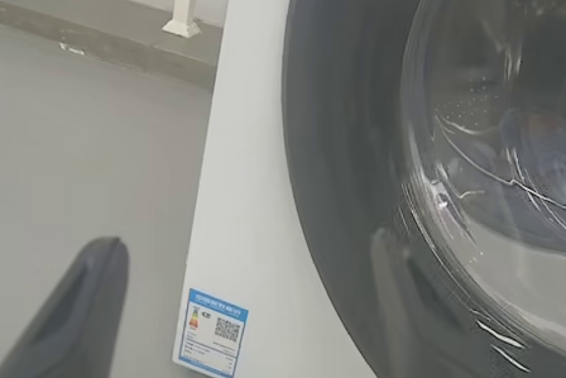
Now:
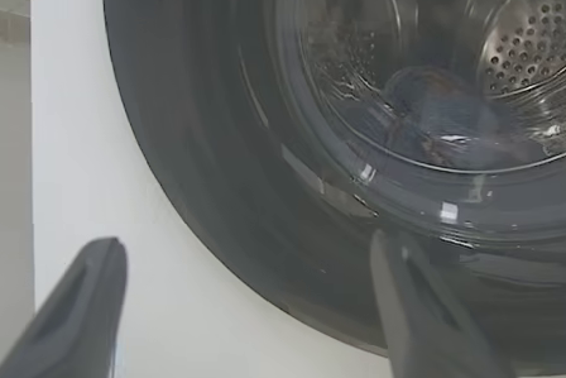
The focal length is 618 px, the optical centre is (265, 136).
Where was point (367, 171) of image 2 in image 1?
[465, 194]
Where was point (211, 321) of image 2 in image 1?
[328, 309]
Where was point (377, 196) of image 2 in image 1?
[481, 209]
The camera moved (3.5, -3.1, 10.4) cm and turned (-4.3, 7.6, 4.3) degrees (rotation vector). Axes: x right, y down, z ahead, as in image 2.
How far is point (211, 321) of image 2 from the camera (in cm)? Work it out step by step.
Same point in image 1: (328, 309)
Lens distortion: small
With the camera's turn undone = (328, 309) rotated by (4.3, -7.6, -4.3) degrees = (256, 257)
Disparity in y = 257 − 321 = -64 px
Pixels from centre = 257 − 136 = 121 px
Depth = (focal length × move down − pixels from centre × move ahead) ÷ disparity = (618 × (-3.1) − 121 × 10.4) ÷ (-64) = (-1915.8 − 1258.4) ÷ (-64) = -3174.2 ÷ (-64) = 49.6 cm
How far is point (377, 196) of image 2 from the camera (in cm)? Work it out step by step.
Same point in image 1: (481, 209)
Lens distortion: small
With the camera's turn undone = (481, 209) rotated by (4.3, -7.6, -4.3) degrees = (395, 148)
Disparity in y = 148 − 196 = -48 px
Pixels from centre = 148 − 136 = 12 px
Depth = (focal length × move down − pixels from centre × move ahead) ÷ disparity = (618 × (-3.1) − 12 × 10.4) ÷ (-48) = (-1915.8 − 124.8) ÷ (-48) = -2040.6 ÷ (-48) = 42.5 cm
